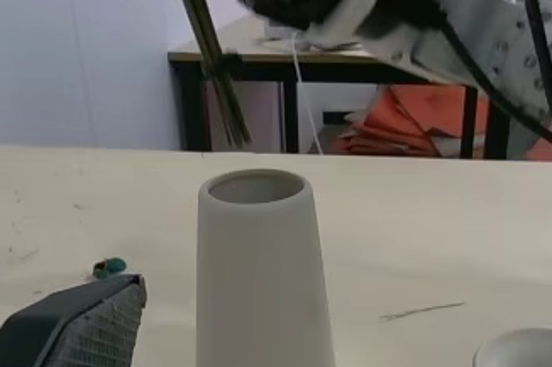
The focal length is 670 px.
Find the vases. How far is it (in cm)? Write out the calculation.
Pixel: (264, 308)
Opposite edges: (197, 310), (327, 310)
Apparent size = 327 − 197 = 130 px
True size ≈ 6.5 cm
Distance = focal length × true size ÷ apparent size = 670 × 6.5 ÷ 130 = 33.5 cm
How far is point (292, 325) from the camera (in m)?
0.323
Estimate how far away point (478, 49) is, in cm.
32.5
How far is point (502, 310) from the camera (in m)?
0.494
